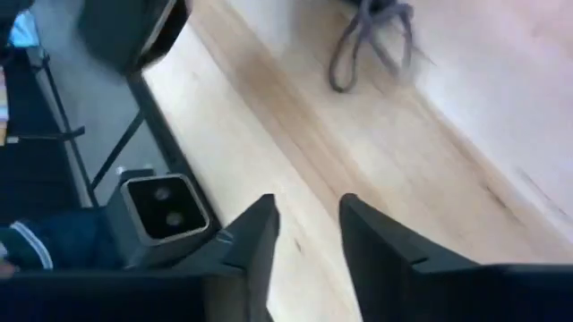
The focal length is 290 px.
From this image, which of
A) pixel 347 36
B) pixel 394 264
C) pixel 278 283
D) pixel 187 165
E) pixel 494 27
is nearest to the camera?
pixel 394 264

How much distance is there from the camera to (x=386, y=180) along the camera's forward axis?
13.7cm

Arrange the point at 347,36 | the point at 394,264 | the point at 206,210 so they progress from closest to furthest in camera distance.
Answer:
the point at 394,264, the point at 347,36, the point at 206,210

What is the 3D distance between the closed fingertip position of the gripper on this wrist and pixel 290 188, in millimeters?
56

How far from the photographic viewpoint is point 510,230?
0.367 ft

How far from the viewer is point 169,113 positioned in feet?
0.729

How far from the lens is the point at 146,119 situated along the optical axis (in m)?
0.236

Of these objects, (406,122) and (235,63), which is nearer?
(406,122)

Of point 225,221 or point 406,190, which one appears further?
point 225,221

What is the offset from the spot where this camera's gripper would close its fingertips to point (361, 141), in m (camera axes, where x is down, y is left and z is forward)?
(-0.027, -0.027, 0.034)

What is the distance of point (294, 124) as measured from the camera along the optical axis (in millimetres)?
164

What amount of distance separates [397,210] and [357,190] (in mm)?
21

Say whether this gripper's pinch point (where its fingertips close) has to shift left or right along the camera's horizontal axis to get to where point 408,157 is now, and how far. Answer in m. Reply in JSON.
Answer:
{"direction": "right", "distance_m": 0.046}

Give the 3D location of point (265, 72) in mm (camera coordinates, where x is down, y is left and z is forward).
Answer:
(-52, 12, 174)

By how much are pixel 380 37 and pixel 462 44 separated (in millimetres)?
35

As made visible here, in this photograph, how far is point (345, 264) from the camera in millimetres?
147

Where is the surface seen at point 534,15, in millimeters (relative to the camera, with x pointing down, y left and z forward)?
(-54, -94, 109)

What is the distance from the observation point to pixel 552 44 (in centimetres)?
10.6

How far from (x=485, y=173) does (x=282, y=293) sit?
0.120 m

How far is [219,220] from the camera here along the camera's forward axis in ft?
0.630

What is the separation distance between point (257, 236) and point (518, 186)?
0.105 metres

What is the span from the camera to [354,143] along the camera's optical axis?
0.477ft

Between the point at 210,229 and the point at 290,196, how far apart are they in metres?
0.058

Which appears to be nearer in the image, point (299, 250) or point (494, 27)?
point (494, 27)

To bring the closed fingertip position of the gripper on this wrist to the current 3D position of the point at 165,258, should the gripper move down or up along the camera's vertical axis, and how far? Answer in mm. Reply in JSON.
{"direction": "down", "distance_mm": 35}

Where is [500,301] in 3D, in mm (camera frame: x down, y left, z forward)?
(19, -28, 38)

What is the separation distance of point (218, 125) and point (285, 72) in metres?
0.058
